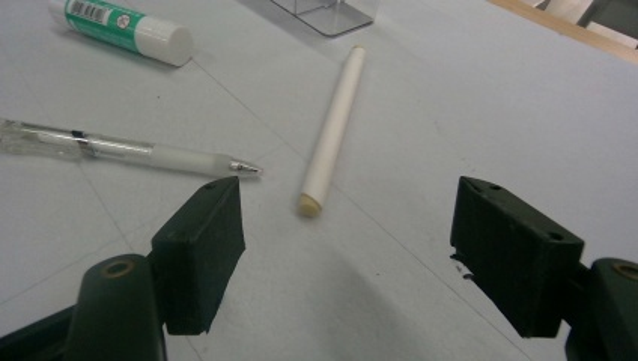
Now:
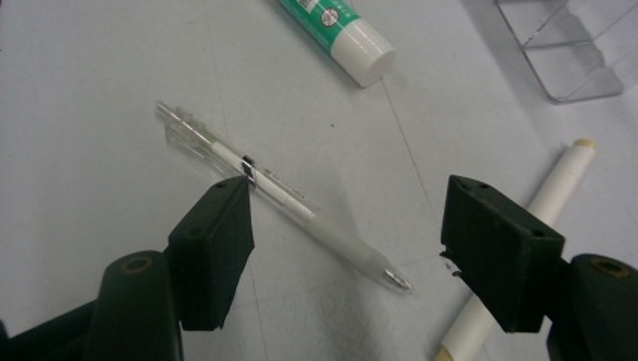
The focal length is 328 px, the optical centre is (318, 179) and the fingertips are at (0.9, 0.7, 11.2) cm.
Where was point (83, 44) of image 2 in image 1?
out of view
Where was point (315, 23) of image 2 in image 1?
[114, 31]
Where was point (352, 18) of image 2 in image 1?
[141, 17]
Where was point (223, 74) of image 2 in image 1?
[40, 91]
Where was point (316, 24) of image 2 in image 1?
[116, 31]
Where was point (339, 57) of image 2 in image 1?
[146, 50]
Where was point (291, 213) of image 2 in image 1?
[133, 159]
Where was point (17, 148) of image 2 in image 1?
out of view
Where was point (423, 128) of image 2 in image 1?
[237, 78]
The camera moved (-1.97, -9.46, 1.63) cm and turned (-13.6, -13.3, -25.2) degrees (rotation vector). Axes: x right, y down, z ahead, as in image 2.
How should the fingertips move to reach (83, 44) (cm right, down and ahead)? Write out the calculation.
In image 1: out of view, so can't triangulate
Estimated depth ≈ 17.7 cm
Right of the camera ≈ -12.8 cm
Down from the camera ≈ -7.4 cm
From the fingertips = (right, down, depth) - fingertips = (-12.8, -7.4, 17.7) - (0.9, 0.7, 11.2) = (-13.7, -8.1, 6.5) cm
Would the fingertips close on that exact spot? no
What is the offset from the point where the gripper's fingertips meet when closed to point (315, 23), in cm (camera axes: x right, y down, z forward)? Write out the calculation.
In image 1: (114, 31)
Lens distortion: small
Corrected for the turn = (114, 31) rotated by (13.6, 13.3, 25.2) degrees = (283, -121)
Shift in y = -121 - 23 = -144 px
Pixels from centre = -121 - 179 = -300 px
Depth = (focal length * move down - pixels from centre * move ahead) / shift = (328 * (-9.46) - (-300) * 1.63) / (-144) = (-3102.88 - (-489)) / (-144) = -2613.88 / (-144) = 18.2 cm
Right of the camera = (x - centre x) * depth / focal length = (315 - 318) * 18.2 / 328 = -0.2 cm
Down from the camera = (y - centre y) * depth / focal length = (23 - 179) * 18.2 / 328 = -8.7 cm
From the fingertips = (right, down, depth) - fingertips = (-0.2, -8.7, 18.2) - (0.9, 0.7, 11.2) = (-1.1, -9.4, 7.0) cm
Would the fingertips close on that exact spot? no
